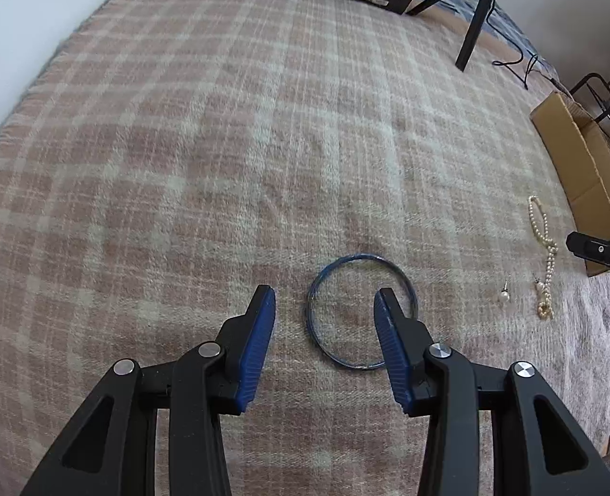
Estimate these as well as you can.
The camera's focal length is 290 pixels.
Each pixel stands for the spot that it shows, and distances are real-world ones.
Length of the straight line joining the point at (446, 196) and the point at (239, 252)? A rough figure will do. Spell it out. One hundred fifty-nine millimetres.
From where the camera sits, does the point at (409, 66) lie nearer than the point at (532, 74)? Yes.
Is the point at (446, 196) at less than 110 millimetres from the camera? No.
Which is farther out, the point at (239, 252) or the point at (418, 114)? The point at (418, 114).
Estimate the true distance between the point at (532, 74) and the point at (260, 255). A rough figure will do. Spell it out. Six hundred thirty-five millimetres.
